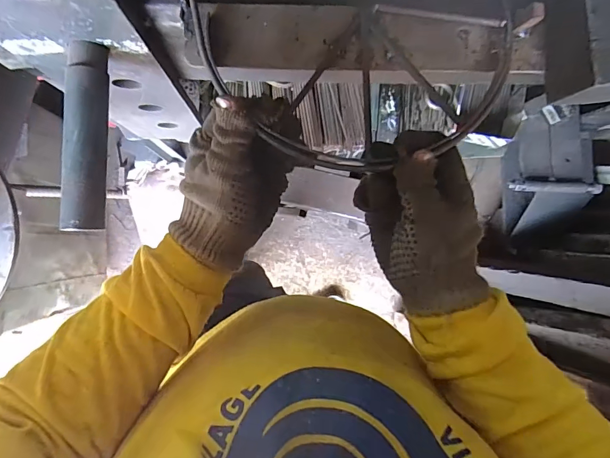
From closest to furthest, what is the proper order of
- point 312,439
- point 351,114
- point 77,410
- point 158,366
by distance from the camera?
1. point 312,439
2. point 77,410
3. point 158,366
4. point 351,114

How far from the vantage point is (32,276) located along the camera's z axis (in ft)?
2.675

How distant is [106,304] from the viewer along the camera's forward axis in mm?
300

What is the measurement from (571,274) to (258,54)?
1158 mm

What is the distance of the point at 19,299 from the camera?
77.0cm

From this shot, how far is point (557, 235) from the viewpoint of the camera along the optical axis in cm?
118.3

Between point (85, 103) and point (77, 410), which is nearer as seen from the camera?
point (77, 410)

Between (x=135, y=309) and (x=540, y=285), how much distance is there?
0.999m

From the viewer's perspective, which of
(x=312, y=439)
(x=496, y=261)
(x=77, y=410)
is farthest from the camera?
(x=496, y=261)

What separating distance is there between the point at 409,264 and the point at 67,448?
0.264 m

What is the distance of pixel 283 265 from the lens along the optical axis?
127.0 centimetres

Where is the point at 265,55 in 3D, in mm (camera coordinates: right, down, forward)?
(-31, -135, 303)

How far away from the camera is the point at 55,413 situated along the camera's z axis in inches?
10.51

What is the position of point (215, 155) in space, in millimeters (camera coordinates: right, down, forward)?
(-65, -54, 285)

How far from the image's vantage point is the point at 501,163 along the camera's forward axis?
48.30 inches

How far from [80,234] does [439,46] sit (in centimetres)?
98.0

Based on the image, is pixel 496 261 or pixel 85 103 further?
pixel 496 261

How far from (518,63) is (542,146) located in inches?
27.88

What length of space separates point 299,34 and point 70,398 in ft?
1.005

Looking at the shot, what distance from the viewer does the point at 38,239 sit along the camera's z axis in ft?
2.787

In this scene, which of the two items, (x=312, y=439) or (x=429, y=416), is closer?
(x=312, y=439)

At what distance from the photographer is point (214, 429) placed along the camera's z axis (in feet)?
0.807

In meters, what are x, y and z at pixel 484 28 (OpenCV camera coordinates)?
(0.138, -0.155, 0.311)
